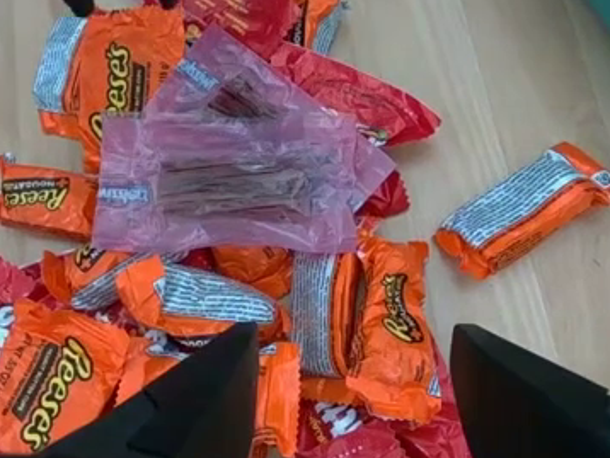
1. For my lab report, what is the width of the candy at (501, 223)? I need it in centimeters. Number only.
3.0
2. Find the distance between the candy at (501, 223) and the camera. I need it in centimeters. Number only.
22.8
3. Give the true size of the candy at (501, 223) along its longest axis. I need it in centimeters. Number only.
7.5
